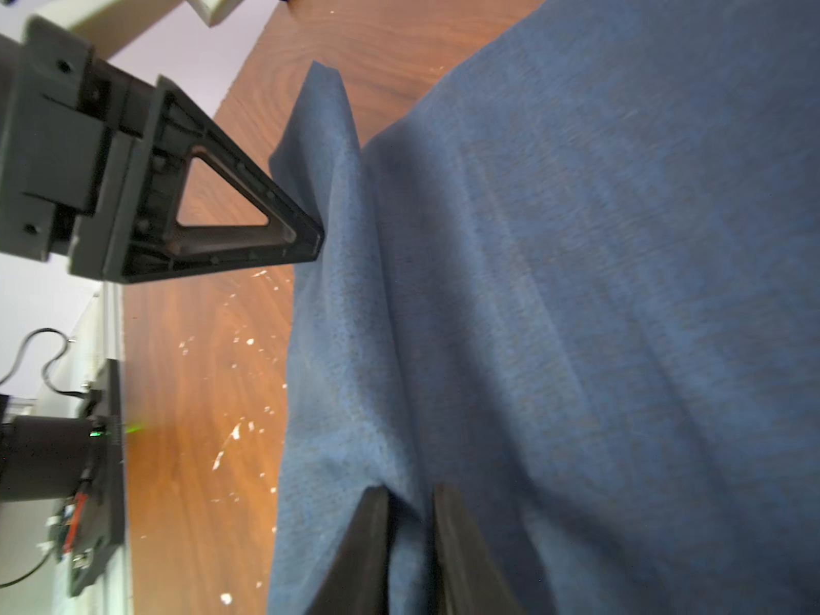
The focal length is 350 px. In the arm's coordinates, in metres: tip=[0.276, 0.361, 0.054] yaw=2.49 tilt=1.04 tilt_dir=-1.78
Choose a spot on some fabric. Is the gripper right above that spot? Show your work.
Fabric: pixel (581, 298)
Spot straight below the gripper: (429, 500)
Offset right in the picture ≈ 0.056 m
Offset up in the picture ≈ 0.053 m
Picture right, in the arm's axes = (cos(yaw), sin(yaw)) = (cos(2.49), sin(2.49)) = (-0.795, 0.606)
Picture up, in the arm's axes = (-sin(yaw), cos(yaw)) = (-0.606, -0.795)
Move = offset right × picture right + offset up × picture up = 0.056 × (-0.795, 0.606) + 0.053 × (-0.606, -0.795) = (-0.077, -0.008) m
New position = tip + move = (0.276, 0.361) + (-0.077, -0.008) = (0.199, 0.353) m
Distance to move = √((-0.077)² + (-0.008)²) = 0.077 m
Lined up (within 0.02 m)? 0.077 ≥ 0.02, so no
